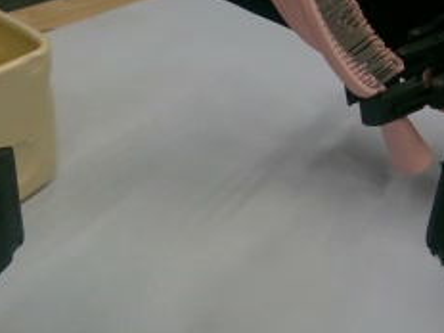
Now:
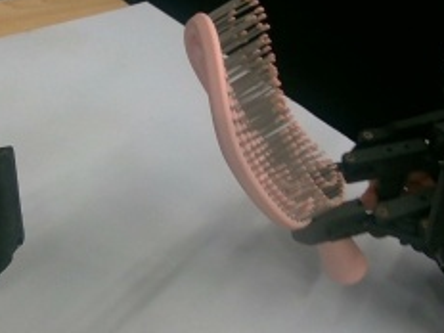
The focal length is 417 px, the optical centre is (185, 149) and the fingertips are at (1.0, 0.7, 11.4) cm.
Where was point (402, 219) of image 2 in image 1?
out of view
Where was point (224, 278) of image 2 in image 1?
[303, 185]
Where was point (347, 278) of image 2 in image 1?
[413, 168]
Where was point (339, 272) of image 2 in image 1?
[405, 161]
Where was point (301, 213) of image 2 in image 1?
[372, 81]
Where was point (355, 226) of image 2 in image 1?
[416, 99]
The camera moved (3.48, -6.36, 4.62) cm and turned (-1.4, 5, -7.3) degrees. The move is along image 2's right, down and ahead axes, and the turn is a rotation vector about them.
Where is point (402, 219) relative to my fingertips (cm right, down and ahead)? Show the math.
In image 1: out of view, so can't triangulate
Depth by eye ≈ 21.7 cm
Right of the camera = (x - centre x) · depth / focal length = (402 - 185) · 21.7 / 417 = 11.3 cm
Down from the camera = (y - centre y) · depth / focal length = (219 - 149) · 21.7 / 417 = 3.6 cm
From the fingertips = (right, down, depth) - fingertips = (11.3, 3.6, 21.7) - (1.0, 0.7, 11.4) = (10.3, 2.9, 10.3) cm
Would the fingertips close on that exact spot? no
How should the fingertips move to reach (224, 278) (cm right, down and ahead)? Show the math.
In image 1: (303, 185)
Lens distortion: small
Without the rotation = (303, 185) rotated by (1.4, -5, 7.3) degrees = (260, 186)
Parallax in y = 186 - 278 = -92 px
Pixels from centre = 186 - 149 = 37 px
Depth = (focal length · move down - pixels from centre · move ahead) / parallax = (417 · (-6.36) - 37 · 4.62) / (-92) = (-2652.12 - 170.94) / (-92) = -2823.06 / (-92) = 30.7 cm
Right of the camera = (x - centre x) · depth / focal length = (224 - 185) · 30.7 / 417 = 2.9 cm
Down from the camera = (y - centre y) · depth / focal length = (278 - 149) · 30.7 / 417 = 9.5 cm
From the fingertips = (right, down, depth) - fingertips = (2.9, 9.5, 30.7) - (1.0, 0.7, 11.4) = (1.9, 8.8, 19.3) cm
Would the fingertips close on that exact spot? no
